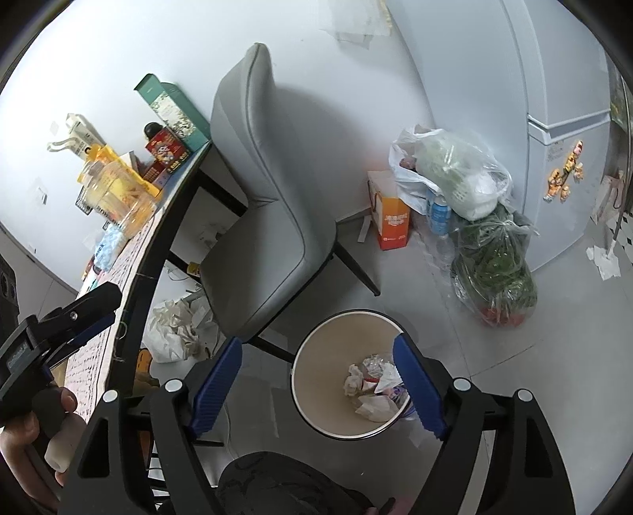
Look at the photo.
Question: Checking: how far is the spot at pixel column 165, row 394 from the spot at pixel column 258, row 66?
[A] 0.117 meters [B] 0.490 meters [C] 0.057 meters [D] 0.239 meters
Answer: B

Question: Measure the spot at pixel column 299, row 462 to the spot at pixel column 177, row 271, straight line.
[A] 1.189 meters [B] 0.761 meters
Answer: A

Question: distance camera the spot at pixel column 445, row 267
[A] 2.918 meters [B] 1.505 meters [C] 0.776 meters [D] 5.660 meters
Answer: C

Question: What depth does the camera see the spot at pixel column 177, row 271 at?
[A] 5.655 meters [B] 2.599 meters [C] 1.194 meters [D] 0.549 meters
Answer: C

Question: For the log: distance between the spot at pixel column 282, row 411 and the spot at pixel column 445, row 267?
[A] 0.827 meters [B] 1.611 meters
Answer: A

Question: What depth does the camera see the spot at pixel column 258, row 66 at?
[A] 0.097 meters [B] 0.214 meters [C] 0.144 meters [D] 0.317 meters
Answer: D

